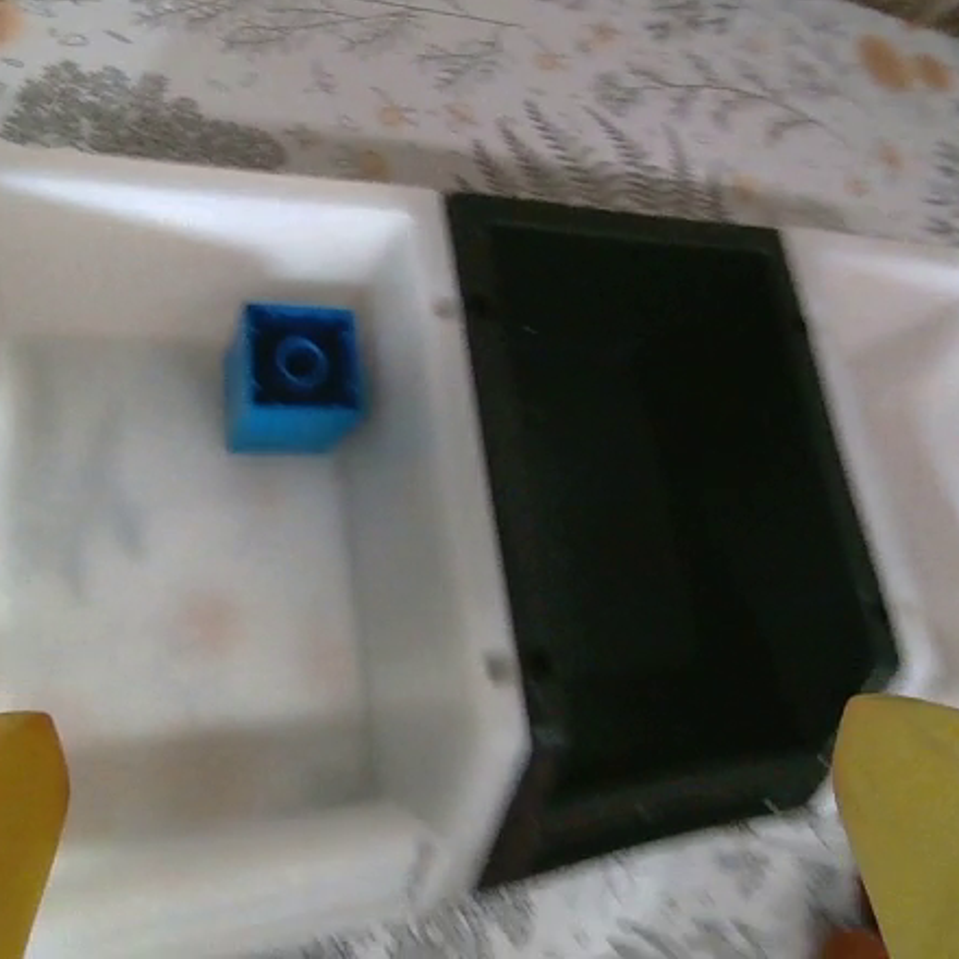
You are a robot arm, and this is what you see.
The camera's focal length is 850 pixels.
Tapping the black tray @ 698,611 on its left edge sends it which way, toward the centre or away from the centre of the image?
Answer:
away from the centre
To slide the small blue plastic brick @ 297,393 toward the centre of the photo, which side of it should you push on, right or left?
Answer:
left
